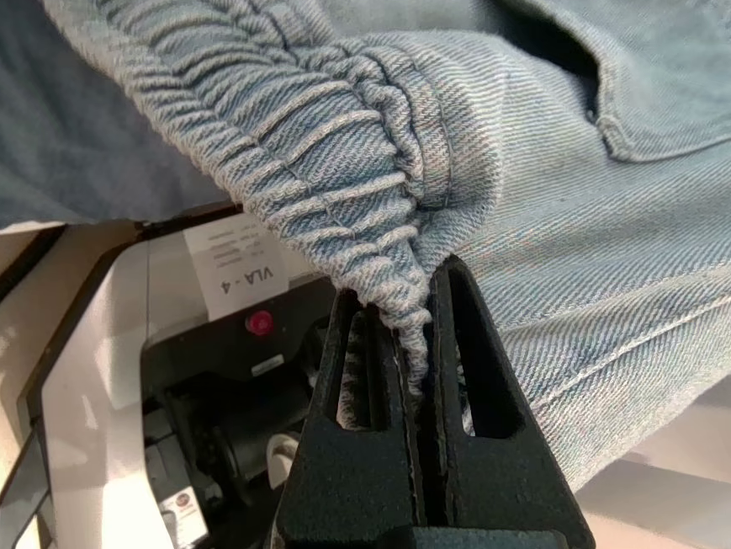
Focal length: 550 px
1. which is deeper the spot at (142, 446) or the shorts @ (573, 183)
The spot at (142, 446).
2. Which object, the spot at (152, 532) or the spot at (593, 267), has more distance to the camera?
The spot at (152, 532), I'd say.
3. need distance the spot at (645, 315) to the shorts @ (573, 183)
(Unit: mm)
~45 mm
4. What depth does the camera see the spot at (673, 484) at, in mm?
209 mm from the camera.
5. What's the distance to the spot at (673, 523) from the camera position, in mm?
The camera is 194 mm from the spot at (673, 523).
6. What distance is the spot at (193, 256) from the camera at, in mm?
That's 471 mm.
